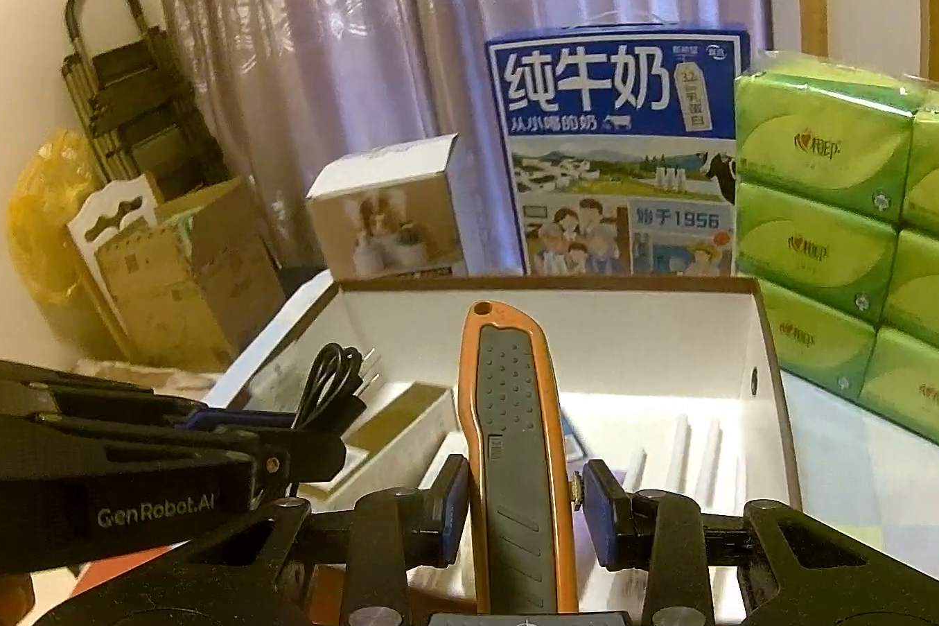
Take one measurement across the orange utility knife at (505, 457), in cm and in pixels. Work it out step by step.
True size ≈ 2.6 cm
Endpoints: (470, 461), (563, 453)
Size in pixels = √((563 − 470)² + (461 − 453)²) = 93 px
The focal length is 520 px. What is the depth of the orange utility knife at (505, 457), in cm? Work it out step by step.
Depth = focal length × true size ÷ size in pixels = 520 × 2.6 ÷ 93 = 14.5 cm
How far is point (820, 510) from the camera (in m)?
0.31
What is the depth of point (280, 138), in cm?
147.4
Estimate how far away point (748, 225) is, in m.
0.37
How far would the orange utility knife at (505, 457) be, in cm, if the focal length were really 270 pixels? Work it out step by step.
Depth = focal length × true size ÷ size in pixels = 270 × 2.6 ÷ 93 = 7.5 cm
